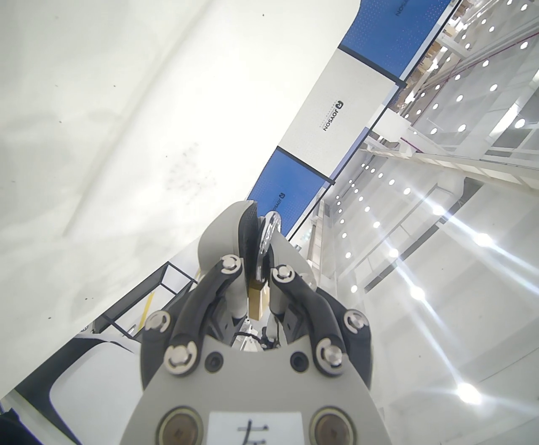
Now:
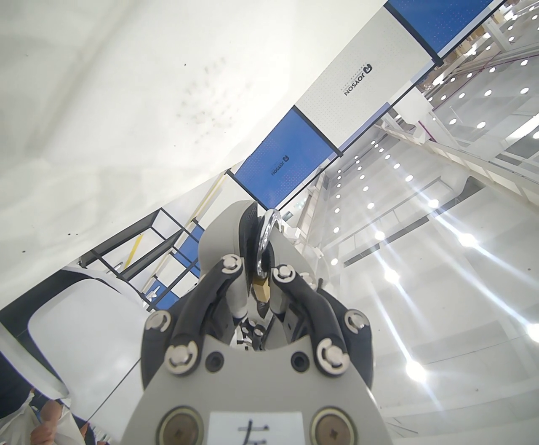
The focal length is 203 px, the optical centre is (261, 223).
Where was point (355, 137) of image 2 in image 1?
[343, 163]
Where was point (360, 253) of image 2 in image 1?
[378, 274]
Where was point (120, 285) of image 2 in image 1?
[134, 346]
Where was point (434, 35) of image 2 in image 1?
[393, 62]
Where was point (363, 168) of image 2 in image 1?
[359, 190]
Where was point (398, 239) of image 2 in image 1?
[413, 253]
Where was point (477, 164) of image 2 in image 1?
[469, 165]
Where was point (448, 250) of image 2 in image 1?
[467, 254]
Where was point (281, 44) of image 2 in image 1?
[242, 118]
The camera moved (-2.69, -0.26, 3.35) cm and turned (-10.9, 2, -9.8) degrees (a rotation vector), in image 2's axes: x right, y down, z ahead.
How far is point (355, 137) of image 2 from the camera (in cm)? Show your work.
Match in image 1: (343, 163)
Lens distortion: small
Corrected for the turn = (343, 163) rotated by (10.9, -2, 9.8) degrees = (353, 135)
Parallax in x = 353 − 355 = -2 px, too small to triangulate
Estimated depth ≈ 261.1 cm
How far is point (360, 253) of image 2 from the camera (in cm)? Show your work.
Match in image 1: (378, 274)
Lens distortion: small
Corrected for the turn = (378, 274) rotated by (10.9, -2, 9.8) degrees = (358, 251)
Parallax in x = 358 − 360 = -2 px, too small to triangulate
Estimated depth ≈ 904.1 cm
